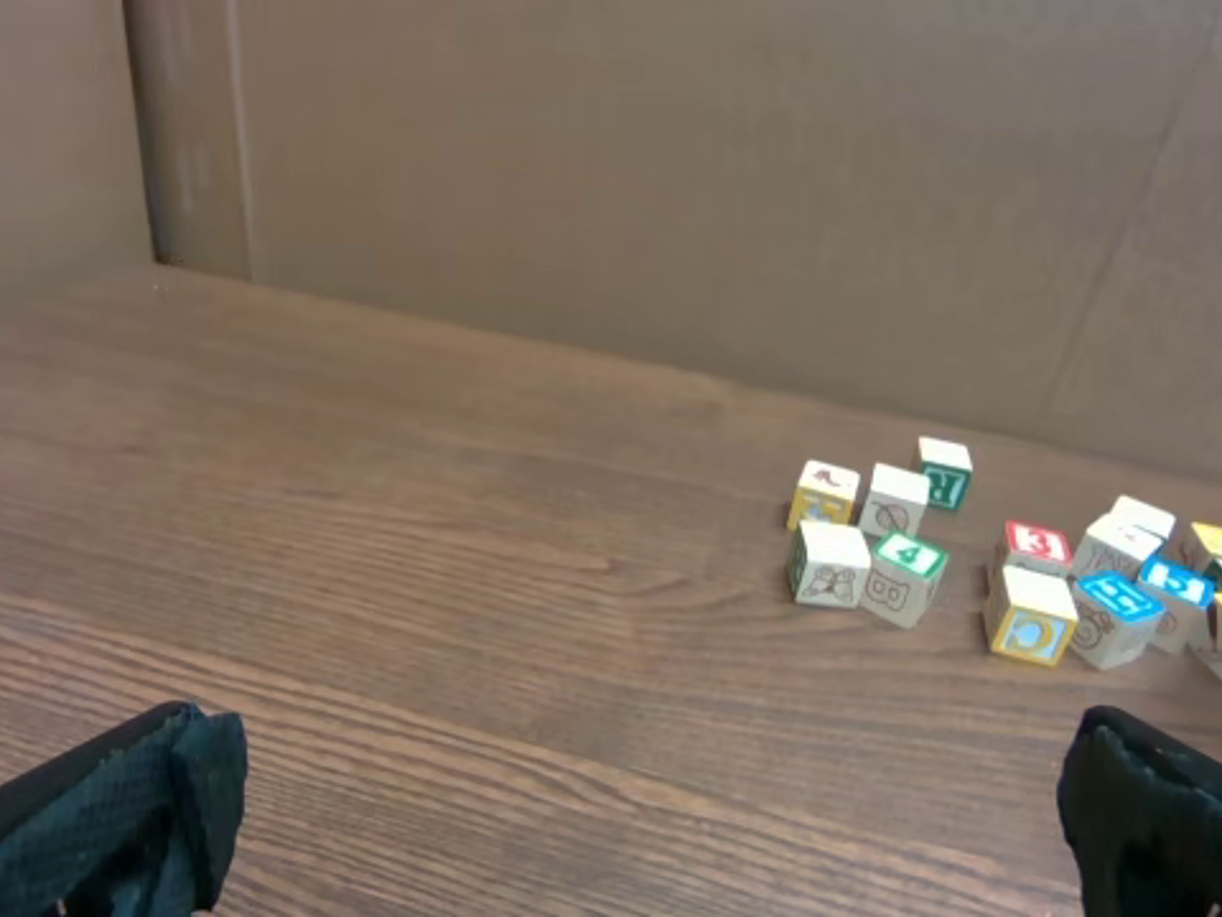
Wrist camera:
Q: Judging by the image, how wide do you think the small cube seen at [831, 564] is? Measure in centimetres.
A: About 3.5 cm.
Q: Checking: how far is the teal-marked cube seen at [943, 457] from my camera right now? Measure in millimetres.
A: About 488 mm.
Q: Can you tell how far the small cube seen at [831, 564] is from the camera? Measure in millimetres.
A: About 386 mm.
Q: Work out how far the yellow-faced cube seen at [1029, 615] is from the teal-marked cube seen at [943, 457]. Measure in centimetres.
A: About 13.7 cm.
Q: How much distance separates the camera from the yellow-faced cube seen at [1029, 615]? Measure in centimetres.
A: About 37.2 cm.
